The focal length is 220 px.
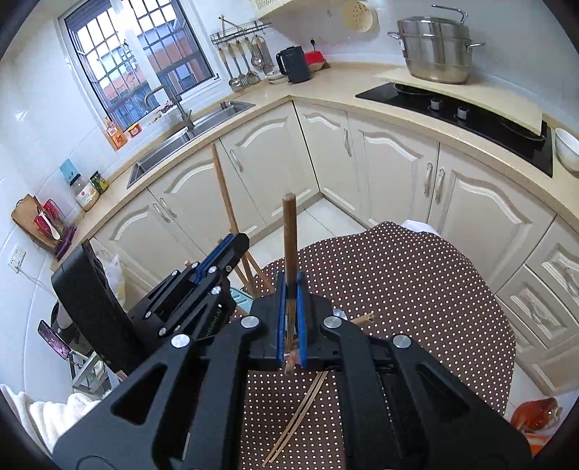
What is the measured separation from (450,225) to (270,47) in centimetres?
164.7

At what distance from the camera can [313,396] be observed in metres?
0.267

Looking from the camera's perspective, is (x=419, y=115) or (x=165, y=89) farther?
(x=165, y=89)

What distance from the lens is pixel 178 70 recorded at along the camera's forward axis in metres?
1.172

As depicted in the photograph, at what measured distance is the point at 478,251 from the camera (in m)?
0.561

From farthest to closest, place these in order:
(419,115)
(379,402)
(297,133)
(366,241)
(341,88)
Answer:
(297,133)
(341,88)
(419,115)
(366,241)
(379,402)

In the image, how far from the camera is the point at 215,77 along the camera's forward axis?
130.3cm

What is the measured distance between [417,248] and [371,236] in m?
0.100

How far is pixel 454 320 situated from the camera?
0.274m

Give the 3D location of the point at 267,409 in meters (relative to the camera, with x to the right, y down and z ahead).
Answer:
(-0.039, 0.303, 0.267)

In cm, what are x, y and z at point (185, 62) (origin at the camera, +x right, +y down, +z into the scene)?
(-76.4, -117.1, 116.2)

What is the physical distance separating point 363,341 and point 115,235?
4.133ft

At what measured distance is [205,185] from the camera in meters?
1.071

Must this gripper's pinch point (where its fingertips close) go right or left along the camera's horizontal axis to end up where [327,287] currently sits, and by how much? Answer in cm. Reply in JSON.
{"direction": "right", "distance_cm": 6.5}

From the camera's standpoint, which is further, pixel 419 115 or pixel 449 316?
pixel 419 115

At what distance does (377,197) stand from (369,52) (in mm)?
925

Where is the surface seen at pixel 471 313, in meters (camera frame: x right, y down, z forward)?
(0.306, 0.154, 0.264)

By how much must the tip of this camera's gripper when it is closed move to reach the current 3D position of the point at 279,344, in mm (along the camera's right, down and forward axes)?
(-5, 6, -59)

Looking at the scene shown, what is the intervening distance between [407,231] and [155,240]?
3.859 ft

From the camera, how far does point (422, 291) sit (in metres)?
0.330

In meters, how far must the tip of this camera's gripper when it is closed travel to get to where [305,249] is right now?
0.346

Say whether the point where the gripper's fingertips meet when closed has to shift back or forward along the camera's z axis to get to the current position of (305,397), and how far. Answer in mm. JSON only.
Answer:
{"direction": "forward", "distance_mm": 137}

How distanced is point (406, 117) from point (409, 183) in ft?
0.858

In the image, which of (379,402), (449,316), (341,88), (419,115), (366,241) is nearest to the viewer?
(379,402)

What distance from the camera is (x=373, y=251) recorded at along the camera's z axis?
16.49 inches

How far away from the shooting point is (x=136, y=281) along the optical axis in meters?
1.097
